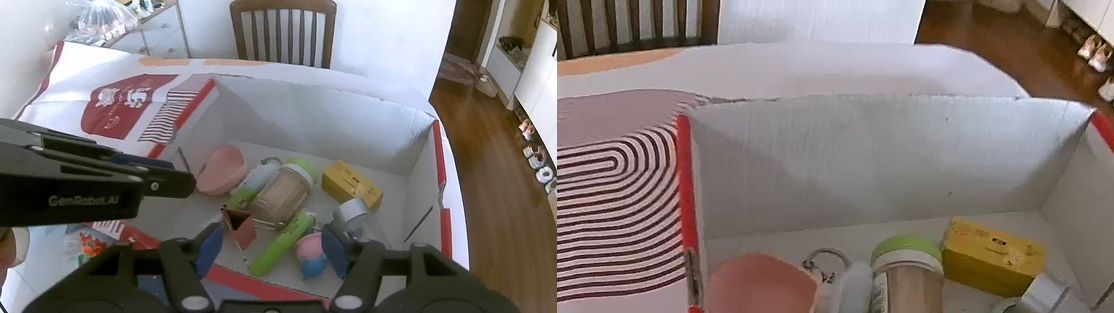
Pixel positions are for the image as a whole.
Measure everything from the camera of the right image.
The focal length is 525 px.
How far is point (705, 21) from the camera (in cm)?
105.7
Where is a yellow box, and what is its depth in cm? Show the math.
Position in the image: (992, 257)
Edge pixels: (981, 290), (1001, 230)
Size in the image = √((1001 - 981)² + (290 - 230)²) = 63 px
Actual size ≈ 4.4 cm
Depth = focal length × actual size / size in the image = 525 × 4.4 / 63 = 36.7 cm
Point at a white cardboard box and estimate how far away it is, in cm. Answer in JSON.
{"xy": [869, 160], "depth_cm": 33.4}
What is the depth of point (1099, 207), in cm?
35.9
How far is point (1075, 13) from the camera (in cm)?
230.9
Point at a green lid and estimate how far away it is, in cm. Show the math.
Position in the image: (907, 245)
Edge pixels: (875, 249), (938, 247)
Size in the image = √((938 - 875)² + (249 - 247)²) = 63 px
Actual size ≈ 4.0 cm
Depth = focal length × actual size / size in the image = 525 × 4.0 / 63 = 33.3 cm
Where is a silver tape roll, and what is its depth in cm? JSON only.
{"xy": [1042, 303], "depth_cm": 30.1}
